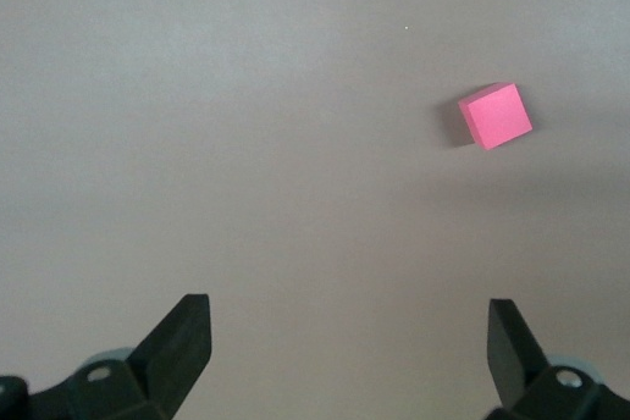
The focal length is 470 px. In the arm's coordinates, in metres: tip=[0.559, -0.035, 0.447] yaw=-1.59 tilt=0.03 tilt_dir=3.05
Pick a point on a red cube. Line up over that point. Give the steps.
Red cube: pixel (495, 116)
Going straight down, the gripper lands at: (373, 155)
Offset right in the image ≈ 0.143 m
Offset up in the image ≈ 0.051 m
Image right, in the arm's axes = (cos(yaw), sin(yaw)) = (cos(-1.59), sin(-1.59)) = (-0.019, -1.000)
Image up, in the arm's axes = (-sin(yaw), cos(yaw)) = (1.000, -0.019)
Move = offset right * image right + offset up * image up = 0.143 * (-0.019, -1.000) + 0.051 * (1.000, -0.019) = (0.048, -0.144) m
New position = tip + move = (0.559, -0.035) + (0.048, -0.144) = (0.607, -0.179) m
Distance to move = sqrt(0.048^2 + (-0.144)^2) = 0.152 m
Lined up before moving (within 0.02 m)? 0.152 >= 0.02, so no
